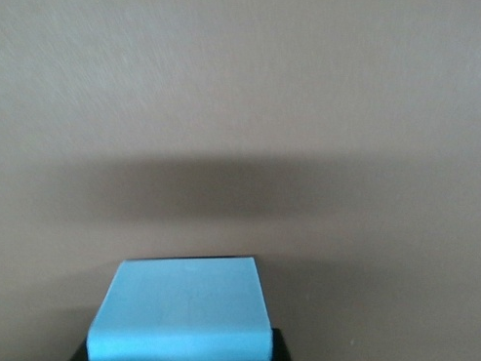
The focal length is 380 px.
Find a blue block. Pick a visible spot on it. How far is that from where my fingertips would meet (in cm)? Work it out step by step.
Where the fingertips would meet: pixel (187, 344), depth ~ 16.4 cm
Blue block: pixel (180, 340), depth ~ 12.5 cm
Ahead = object depth - fingertip depth = 12.5 - 16.4 = -3.9 cm
Right of the fingertips ~ 0.0 cm
Down from the fingertips ~ -1.6 cm
Straight-line distance = sqrt(ahead**2 + right**2 + down**2) = sqrt((-3.9)**2 + 0.0**2 + (-1.6)**2) = 4.2 cm
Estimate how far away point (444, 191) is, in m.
0.179
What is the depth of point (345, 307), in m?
0.189
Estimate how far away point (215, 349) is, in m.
0.126
